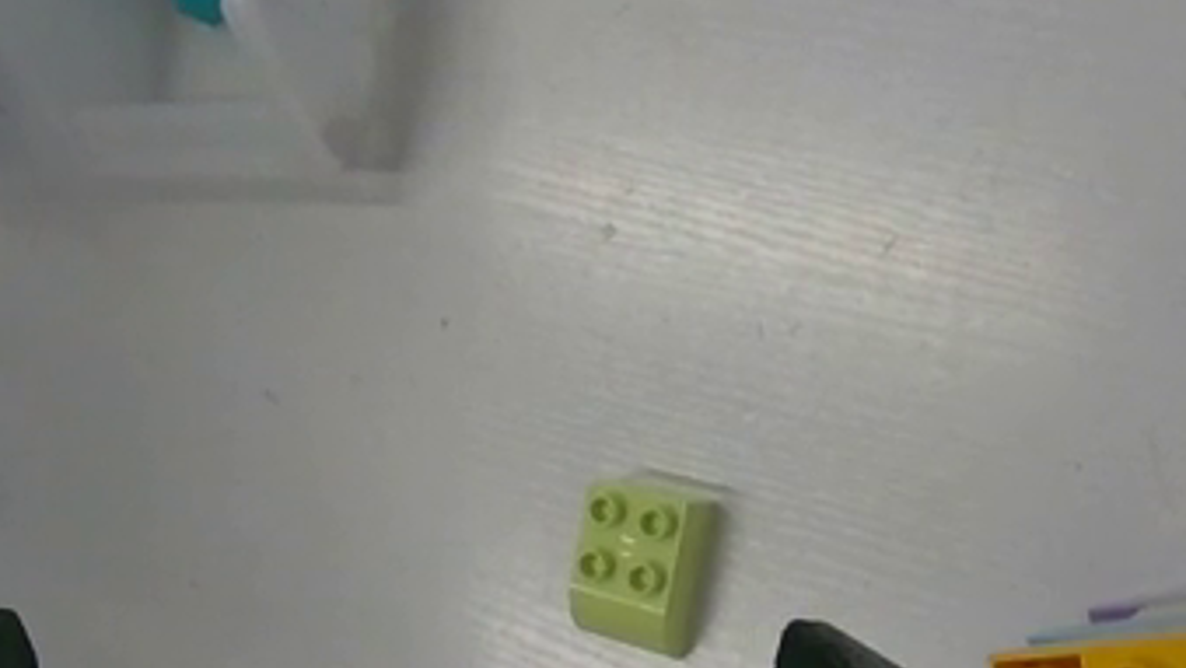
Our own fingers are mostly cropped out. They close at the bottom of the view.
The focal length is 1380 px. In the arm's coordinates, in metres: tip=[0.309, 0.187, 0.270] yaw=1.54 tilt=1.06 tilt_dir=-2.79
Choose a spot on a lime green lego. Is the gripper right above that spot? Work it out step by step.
Lime green lego: pixel (645, 529)
Going straight down, the gripper lands at: (972, 600)
Gap right in the image ≈ -0.083 m
Gap up in the image ≈ 0.019 m
Image right, in the arm's axes = (cos(yaw), sin(yaw)) = (cos(1.54), sin(1.54)) = (0.031, 1.000)
Image up, in the arm's axes = (-sin(yaw), cos(yaw)) = (-1.000, 0.031)
Move = gap right * image right + gap up * image up = -0.083 * (0.031, 1.000) + 0.019 * (-1.000, 0.031) = (-0.022, -0.082) m
Target = tip + move = (0.309, 0.187) + (-0.022, -0.082) = (0.287, 0.105) m
Length of the move = sqrt((-0.022)^2 + (-0.082)^2) = 0.085 m
Lined up (within 0.02 m)? 0.085 >= 0.02, so no
